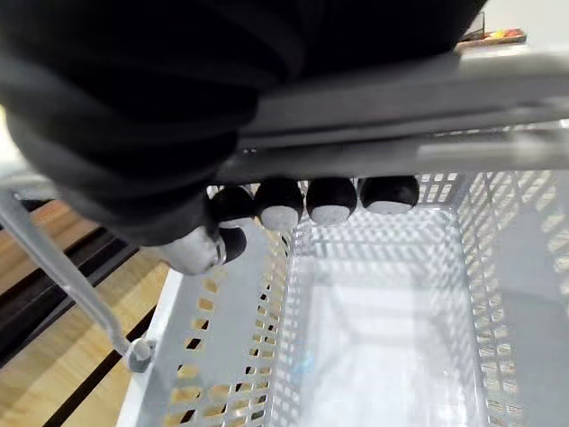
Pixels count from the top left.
**Which object, the spot at 248,227 or the spot at 323,108, has more distance to the camera? Answer in a sentence.**
The more distant is the spot at 248,227.

**What depth would a depth sensor at the camera report for the spot at 487,246? A rough figure will do. Answer in a sentence.**
It's roughly 0.26 metres from the lens.

**Report the depth value at the spot at 287,401. A rough figure will do. Tell me briefly.**
Depth: 0.28 metres.

